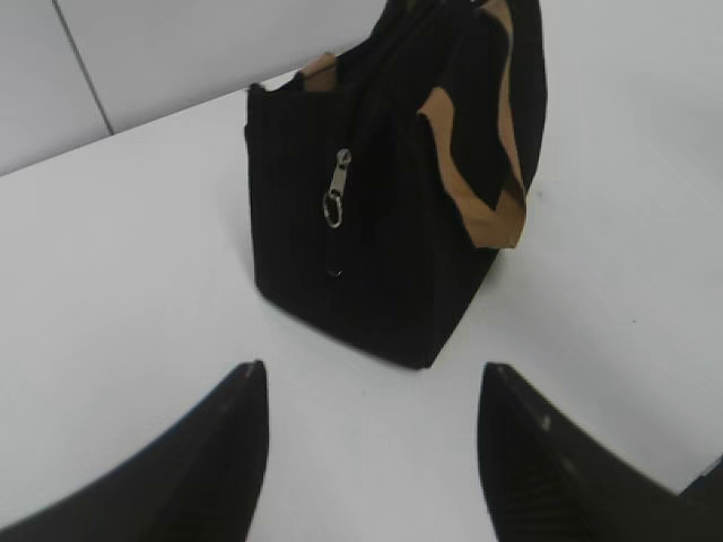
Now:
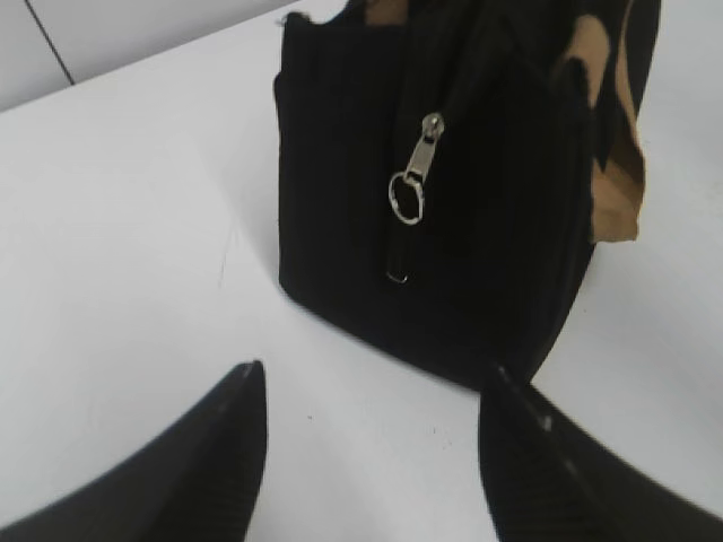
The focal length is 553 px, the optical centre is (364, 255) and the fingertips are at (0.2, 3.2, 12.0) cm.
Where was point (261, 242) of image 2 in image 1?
[244, 256]
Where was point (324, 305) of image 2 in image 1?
[287, 299]
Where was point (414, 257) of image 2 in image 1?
[343, 255]
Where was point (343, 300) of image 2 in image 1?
[299, 293]
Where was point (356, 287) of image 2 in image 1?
[307, 281]
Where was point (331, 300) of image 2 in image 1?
[291, 294]
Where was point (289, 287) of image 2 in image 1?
[262, 287]
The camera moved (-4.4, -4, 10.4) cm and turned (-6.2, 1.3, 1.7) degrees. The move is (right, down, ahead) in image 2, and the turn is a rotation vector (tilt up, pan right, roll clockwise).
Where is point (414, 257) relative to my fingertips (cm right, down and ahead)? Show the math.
Match in image 1: (343, 255)
Lens distortion: small
Corrected for the turn = (343, 255) rotated by (6.2, -1.3, -1.7) degrees = (329, 196)
Parallax in x = 329 − 414 = -85 px
Pixels from centre = 329 − 364 = -35 px
Depth = (focal length × move right − pixels from centre × move ahead) ÷ parallax = (553 × (-4.4) − (-35) × 10.4) ÷ (-85) = (-2433.2 − (-364)) ÷ (-85) = -2069.2 ÷ (-85) = 24.3 cm
Right of the camera = (x − centre x) × depth ÷ focal length = (414 − 364) × 24.3 ÷ 553 = 2.2 cm
Down from the camera = (y − centre y) × depth ÷ focal length = (257 − 255) × 24.3 ÷ 553 = 0.1 cm
From the fingertips = (right, down, depth) − fingertips = (2.2, 0.1, 24.3) − (0.2, 3.2, 12.0) = (2.0, -3.1, 12.3) cm
Between the fingers? no
